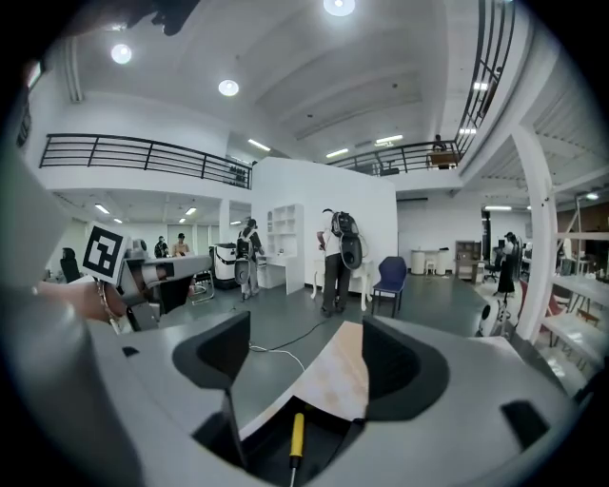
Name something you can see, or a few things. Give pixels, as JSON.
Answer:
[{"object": "screwdriver", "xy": [297, 435]}]

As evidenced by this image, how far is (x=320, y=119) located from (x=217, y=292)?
7.078 m

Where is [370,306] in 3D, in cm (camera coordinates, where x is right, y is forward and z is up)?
(107.8, 220.1, -102.9)

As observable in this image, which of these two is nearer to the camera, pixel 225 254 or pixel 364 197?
pixel 364 197

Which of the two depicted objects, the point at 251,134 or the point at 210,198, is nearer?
the point at 210,198

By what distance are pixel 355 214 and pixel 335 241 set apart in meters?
0.949

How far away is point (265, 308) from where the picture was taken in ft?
7.450

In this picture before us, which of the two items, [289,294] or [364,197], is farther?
[289,294]

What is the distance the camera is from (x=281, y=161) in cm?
353.9

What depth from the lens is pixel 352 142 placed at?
606.9 cm

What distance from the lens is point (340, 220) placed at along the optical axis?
1896 millimetres

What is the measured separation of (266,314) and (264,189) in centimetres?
330.1

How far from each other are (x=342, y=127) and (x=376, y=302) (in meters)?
6.840

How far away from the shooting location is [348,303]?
7.763ft

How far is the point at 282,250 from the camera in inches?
125.04

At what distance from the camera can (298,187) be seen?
323.6 centimetres

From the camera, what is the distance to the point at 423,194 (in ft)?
12.229

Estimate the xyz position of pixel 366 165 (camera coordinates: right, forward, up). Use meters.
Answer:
(1.821, 3.840, 2.411)
